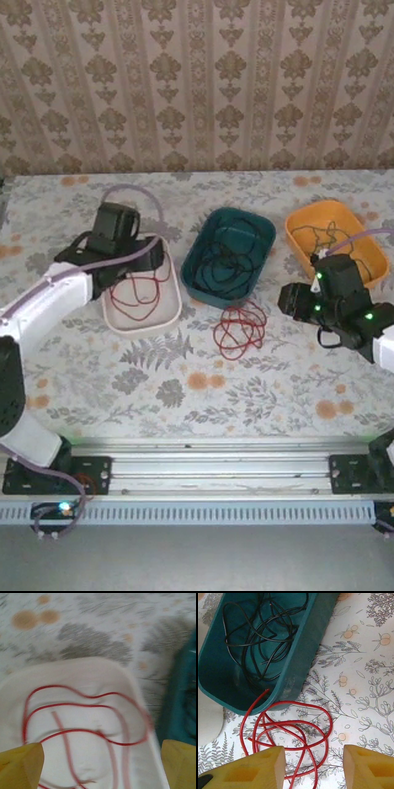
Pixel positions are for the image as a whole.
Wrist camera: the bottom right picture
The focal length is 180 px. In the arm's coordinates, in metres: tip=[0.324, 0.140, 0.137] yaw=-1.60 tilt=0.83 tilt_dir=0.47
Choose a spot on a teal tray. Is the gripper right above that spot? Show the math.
Teal tray: pixel (301, 644)
Going straight down, the gripper lands at: (364, 743)
Gap right in the image ≈ -0.045 m
Gap up in the image ≈ 0.105 m
Image right, in the arm's axes = (cos(yaw), sin(yaw)) = (cos(-1.60), sin(-1.60)) = (-0.029, -1.000)
Image up, in the arm's axes = (-sin(yaw), cos(yaw)) = (1.000, -0.029)
Move = gap right × image right + gap up × image up = -0.045 × (-0.029, -1.000) + 0.105 × (1.000, -0.029) = (0.106, 0.042) m
Target = tip + move = (0.324, 0.140) + (0.106, 0.042) = (0.430, 0.182) m
Length of the move = √(0.106² + 0.042²) = 0.114 m
Lined up (within 0.02 m)? 0.114 ≥ 0.02, so no
